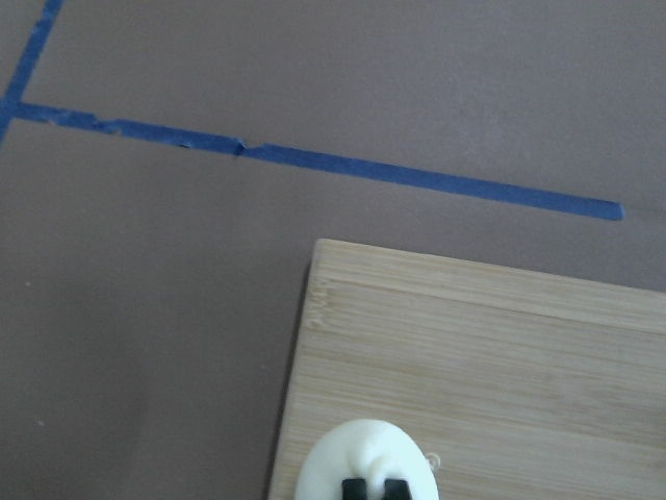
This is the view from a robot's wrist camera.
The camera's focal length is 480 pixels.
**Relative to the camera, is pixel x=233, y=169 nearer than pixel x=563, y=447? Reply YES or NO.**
NO

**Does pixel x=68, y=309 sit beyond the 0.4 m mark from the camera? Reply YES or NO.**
NO

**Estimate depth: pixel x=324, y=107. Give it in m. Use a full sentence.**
From the look of it, pixel x=324, y=107 is 0.259 m from the camera.

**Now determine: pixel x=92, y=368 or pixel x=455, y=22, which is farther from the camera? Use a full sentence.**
Given pixel x=92, y=368 and pixel x=455, y=22, the farther one from the lens is pixel x=455, y=22.

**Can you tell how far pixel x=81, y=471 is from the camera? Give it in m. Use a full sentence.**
The range from the camera to pixel x=81, y=471 is 0.203 m.

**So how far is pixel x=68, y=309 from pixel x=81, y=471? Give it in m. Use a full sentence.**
The direct distance between pixel x=68, y=309 and pixel x=81, y=471 works out to 0.071 m.

